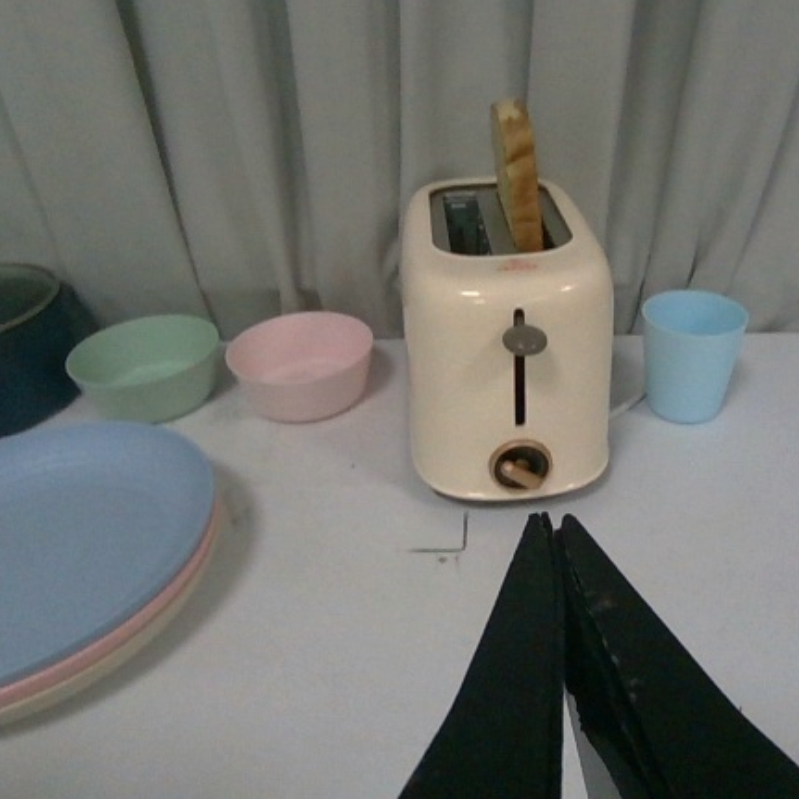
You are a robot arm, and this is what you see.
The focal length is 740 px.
Question: Give me the width of the pink bowl near <299, 364>, please. Report lengths in centimetres.
Answer: around 11.4 centimetres

Question: narrower than 6 centimetres, the toaster near <508, 327>? Answer yes or no.
Answer: no

Question: Please estimate the real-world length of the toaster near <508, 327>, taking its longest visible dimension. Report lengths in centimetres.
Answer: around 18.2 centimetres

Question: Let me know the depth of the toaster near <508, 327>. Report lengths in centimetres.
Answer: around 42.0 centimetres

Question: Length of the straight line joining the blue plate near <23, 547> and the toaster near <508, 327> (centimetres)?
Answer: around 33.5 centimetres

